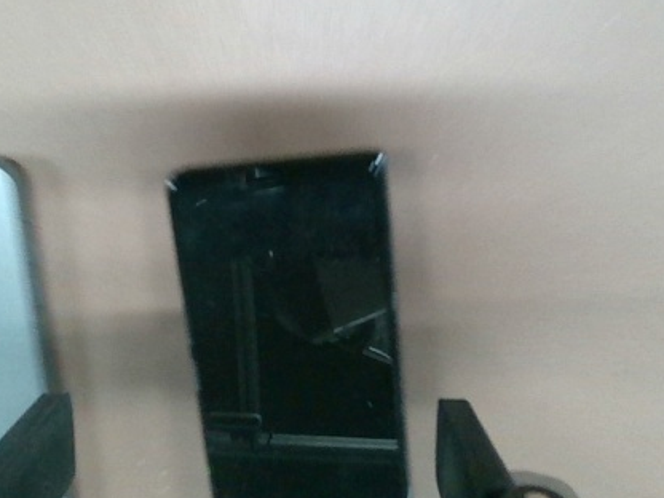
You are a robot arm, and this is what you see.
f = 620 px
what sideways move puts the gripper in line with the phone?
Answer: Around 9 mm to the right.
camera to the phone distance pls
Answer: Roughly 203 mm.
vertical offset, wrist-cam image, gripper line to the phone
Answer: Go 3 mm up.
